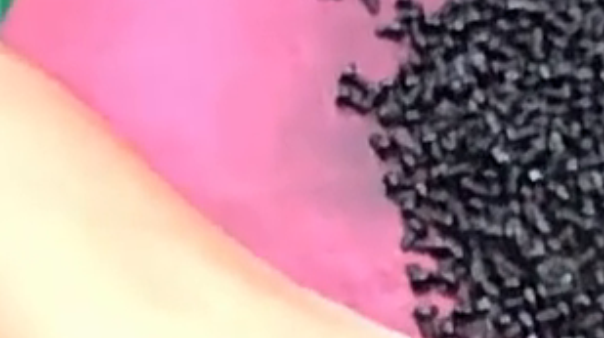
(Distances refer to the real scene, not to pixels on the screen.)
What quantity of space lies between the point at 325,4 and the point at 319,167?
0.041 m

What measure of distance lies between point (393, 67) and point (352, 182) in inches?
1.17

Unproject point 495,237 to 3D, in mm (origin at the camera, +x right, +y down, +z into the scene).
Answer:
(38, 13, 267)

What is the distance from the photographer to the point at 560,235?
26.3 centimetres

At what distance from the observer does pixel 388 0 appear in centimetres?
30.2

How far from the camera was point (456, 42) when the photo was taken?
29.1cm

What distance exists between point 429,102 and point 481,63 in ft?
0.046

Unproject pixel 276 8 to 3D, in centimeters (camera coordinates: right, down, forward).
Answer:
(-0.6, -3.5, 29.9)

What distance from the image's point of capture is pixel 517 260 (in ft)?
0.861

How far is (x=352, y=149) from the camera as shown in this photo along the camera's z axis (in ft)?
0.930

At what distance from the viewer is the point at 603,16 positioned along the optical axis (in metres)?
0.283

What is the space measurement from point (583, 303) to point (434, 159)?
4.3cm

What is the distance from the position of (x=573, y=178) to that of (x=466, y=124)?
0.025 m

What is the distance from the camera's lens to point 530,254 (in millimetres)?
262

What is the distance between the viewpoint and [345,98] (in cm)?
28.9

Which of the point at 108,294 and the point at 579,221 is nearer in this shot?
the point at 108,294

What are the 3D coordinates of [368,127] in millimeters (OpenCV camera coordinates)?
(14, -9, 285)

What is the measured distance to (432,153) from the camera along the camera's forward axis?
0.278 m

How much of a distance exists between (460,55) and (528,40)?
0.015 meters
